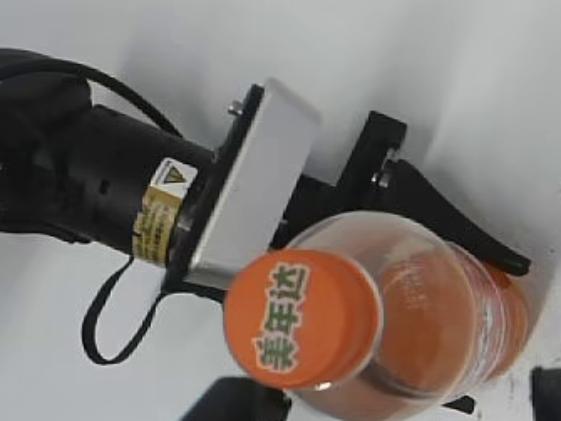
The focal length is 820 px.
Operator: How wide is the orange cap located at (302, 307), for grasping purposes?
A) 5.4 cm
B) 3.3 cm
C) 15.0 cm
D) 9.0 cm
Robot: B)
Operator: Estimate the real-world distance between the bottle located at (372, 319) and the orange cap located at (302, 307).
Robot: 1.8 cm
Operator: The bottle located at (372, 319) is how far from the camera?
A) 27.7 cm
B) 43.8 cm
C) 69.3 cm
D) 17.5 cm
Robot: D)
